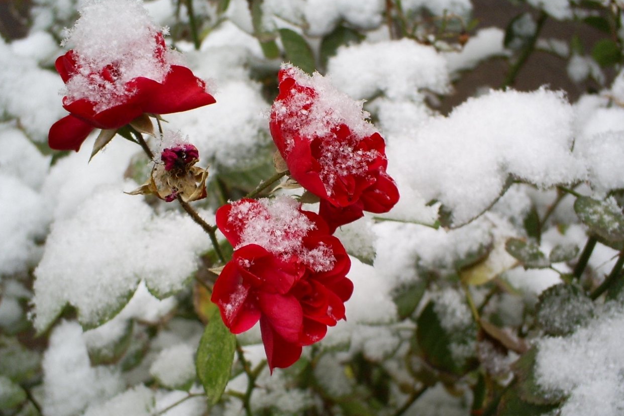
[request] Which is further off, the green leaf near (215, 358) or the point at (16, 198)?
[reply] The point at (16, 198)
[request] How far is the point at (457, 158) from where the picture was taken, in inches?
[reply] 11 inches
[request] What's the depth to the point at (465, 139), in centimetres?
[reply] 29 centimetres
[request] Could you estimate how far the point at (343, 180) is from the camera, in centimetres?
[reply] 22 centimetres
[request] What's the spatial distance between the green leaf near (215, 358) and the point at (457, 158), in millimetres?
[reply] 123 millimetres
